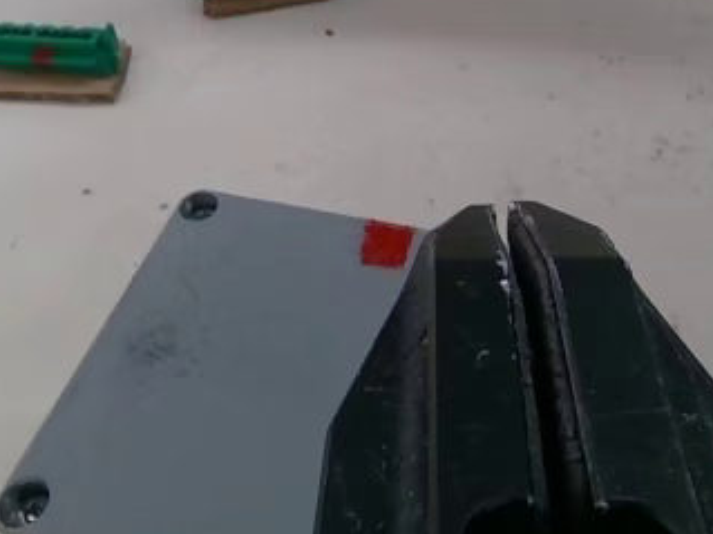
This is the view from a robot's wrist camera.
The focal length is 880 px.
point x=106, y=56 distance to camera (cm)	28
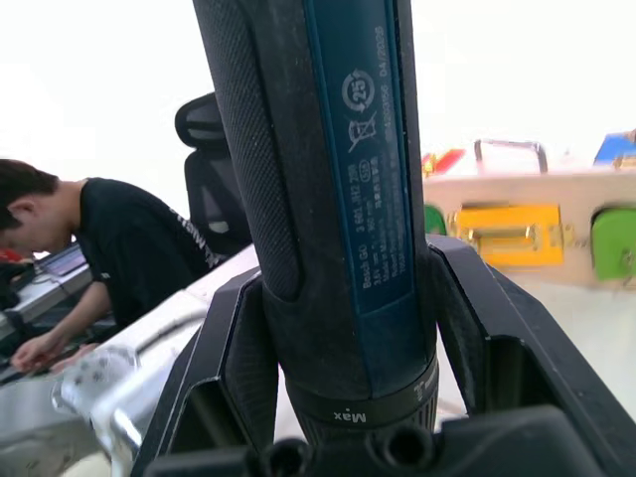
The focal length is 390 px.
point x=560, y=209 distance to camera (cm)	38
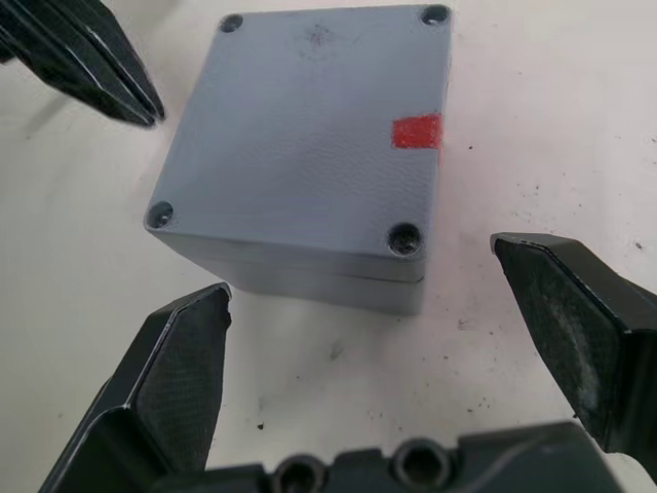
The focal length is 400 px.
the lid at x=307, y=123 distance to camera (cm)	10
